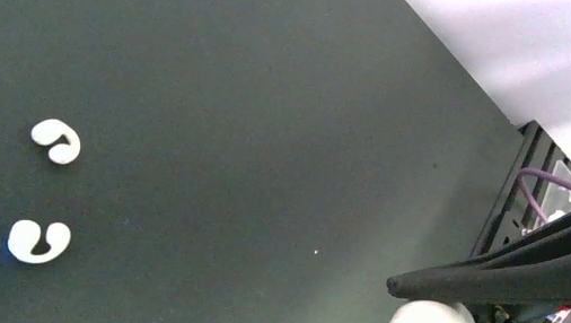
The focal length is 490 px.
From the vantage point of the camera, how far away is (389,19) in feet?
1.922

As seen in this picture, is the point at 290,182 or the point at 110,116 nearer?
the point at 110,116

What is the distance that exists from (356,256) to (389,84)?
8.48 inches

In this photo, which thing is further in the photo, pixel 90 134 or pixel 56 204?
pixel 90 134

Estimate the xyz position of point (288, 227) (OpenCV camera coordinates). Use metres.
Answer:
(0.003, 0.050, 0.373)

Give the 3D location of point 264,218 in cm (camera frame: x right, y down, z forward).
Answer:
(-1.4, 4.2, 36.7)

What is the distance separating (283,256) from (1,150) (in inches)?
7.28

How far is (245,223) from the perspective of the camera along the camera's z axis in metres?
0.358

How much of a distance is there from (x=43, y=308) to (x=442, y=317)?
23.4 cm

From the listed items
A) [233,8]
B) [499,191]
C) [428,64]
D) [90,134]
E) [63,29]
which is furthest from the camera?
[428,64]

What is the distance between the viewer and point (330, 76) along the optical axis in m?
0.480

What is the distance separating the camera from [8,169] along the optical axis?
30.1cm

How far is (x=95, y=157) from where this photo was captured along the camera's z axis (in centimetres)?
32.9

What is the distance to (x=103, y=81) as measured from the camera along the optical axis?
0.358 meters

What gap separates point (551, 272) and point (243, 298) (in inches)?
9.84

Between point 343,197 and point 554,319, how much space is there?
0.854 feet

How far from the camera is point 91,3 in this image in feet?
1.265

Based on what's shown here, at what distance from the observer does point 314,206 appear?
0.395 metres

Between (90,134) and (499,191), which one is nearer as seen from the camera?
(90,134)

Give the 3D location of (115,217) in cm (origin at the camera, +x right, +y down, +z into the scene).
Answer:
(-10.3, 3.5, 31.7)

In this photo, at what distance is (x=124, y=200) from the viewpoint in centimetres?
32.5

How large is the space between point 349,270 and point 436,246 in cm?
10.8

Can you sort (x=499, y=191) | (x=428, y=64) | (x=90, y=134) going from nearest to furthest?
(x=90, y=134) < (x=499, y=191) < (x=428, y=64)
